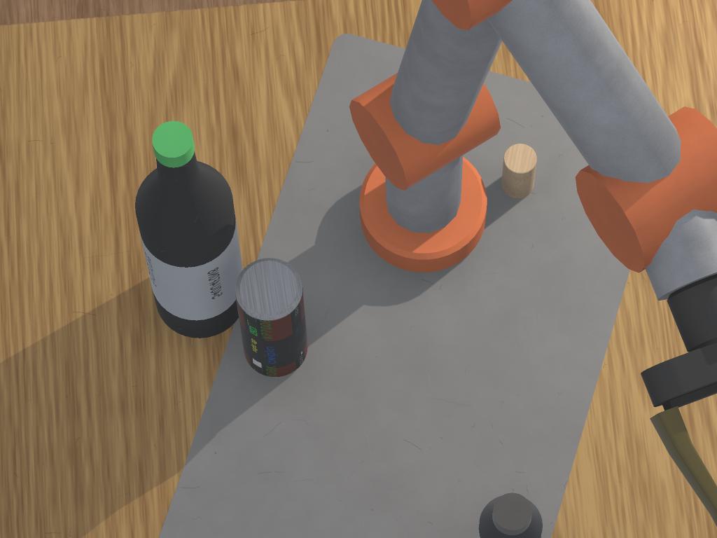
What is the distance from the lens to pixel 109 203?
2285 millimetres

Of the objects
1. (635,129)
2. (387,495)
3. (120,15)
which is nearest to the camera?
(635,129)

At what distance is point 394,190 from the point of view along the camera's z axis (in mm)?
2181

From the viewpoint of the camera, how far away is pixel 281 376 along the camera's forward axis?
2.216 meters

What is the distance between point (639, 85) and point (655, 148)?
1.73 inches

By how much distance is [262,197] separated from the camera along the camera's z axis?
7.497 feet

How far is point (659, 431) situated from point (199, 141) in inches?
25.01

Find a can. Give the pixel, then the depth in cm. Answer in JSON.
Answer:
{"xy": [272, 316], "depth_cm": 210.0}

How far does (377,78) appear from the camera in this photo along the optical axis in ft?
7.636

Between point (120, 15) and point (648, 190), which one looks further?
point (120, 15)

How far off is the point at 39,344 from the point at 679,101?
1.921 ft

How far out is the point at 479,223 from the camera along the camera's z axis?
7.337ft

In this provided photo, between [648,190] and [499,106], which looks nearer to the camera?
[648,190]

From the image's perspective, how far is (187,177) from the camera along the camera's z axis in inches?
78.92

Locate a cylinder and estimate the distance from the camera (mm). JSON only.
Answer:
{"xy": [519, 170], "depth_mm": 2236}

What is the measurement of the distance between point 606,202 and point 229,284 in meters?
0.440

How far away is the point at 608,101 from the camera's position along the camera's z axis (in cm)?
177.2

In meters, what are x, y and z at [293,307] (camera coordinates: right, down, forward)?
(-0.051, 0.030, 2.103)

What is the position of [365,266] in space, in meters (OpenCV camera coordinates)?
(0.006, -0.002, 2.258)
